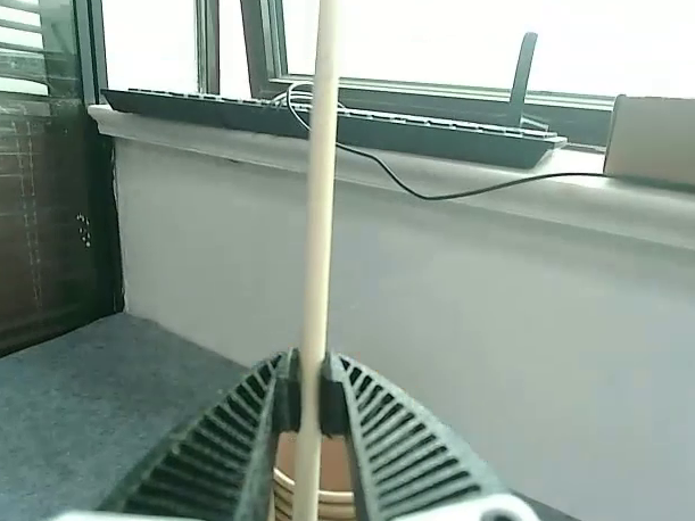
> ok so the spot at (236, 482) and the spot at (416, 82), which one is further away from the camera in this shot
spot at (416, 82)
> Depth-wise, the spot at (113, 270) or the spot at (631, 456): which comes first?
spot at (631, 456)
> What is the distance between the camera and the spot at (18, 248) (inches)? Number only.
23.1
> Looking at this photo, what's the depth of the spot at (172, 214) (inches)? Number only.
23.7
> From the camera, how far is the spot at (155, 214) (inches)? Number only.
24.5
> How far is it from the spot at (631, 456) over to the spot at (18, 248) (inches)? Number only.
25.1
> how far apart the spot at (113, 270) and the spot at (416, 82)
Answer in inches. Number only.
18.5
